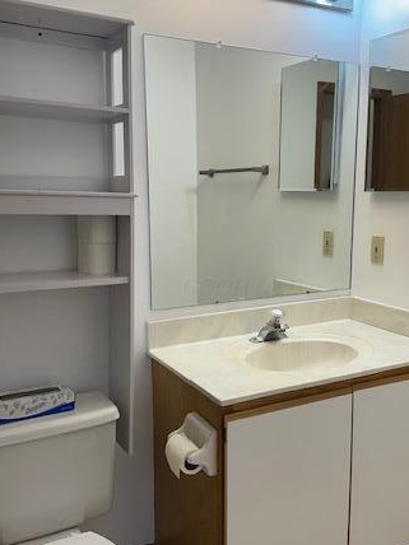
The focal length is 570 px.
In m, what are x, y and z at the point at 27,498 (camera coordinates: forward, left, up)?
(1.72, 0.52, -0.67)

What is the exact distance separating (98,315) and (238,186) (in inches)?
27.7

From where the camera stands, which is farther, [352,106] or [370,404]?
[352,106]

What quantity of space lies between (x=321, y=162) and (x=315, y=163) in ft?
0.11

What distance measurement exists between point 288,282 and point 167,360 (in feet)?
2.21

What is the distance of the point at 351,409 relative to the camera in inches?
70.7

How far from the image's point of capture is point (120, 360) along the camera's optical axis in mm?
1942

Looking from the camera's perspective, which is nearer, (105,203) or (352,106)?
(105,203)

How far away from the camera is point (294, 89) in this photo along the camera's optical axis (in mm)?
2225

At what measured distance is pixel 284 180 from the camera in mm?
2266

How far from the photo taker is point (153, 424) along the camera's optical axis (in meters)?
2.09

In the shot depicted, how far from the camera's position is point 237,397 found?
5.19ft

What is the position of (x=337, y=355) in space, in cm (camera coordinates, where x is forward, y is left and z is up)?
(213, -50, -32)

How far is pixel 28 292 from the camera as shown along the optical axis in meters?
1.87

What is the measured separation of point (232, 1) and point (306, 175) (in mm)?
700

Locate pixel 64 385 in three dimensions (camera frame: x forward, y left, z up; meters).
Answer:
(1.94, 0.47, -0.38)

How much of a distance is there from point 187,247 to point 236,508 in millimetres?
906

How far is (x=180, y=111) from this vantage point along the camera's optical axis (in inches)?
79.3

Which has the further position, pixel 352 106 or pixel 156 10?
pixel 352 106

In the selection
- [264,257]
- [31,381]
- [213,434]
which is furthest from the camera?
[264,257]

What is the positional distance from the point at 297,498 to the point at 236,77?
1.47 meters

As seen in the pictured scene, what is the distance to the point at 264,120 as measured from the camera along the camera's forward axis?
2.18 meters

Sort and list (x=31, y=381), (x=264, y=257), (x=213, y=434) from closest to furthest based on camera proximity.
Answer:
(x=213, y=434), (x=31, y=381), (x=264, y=257)
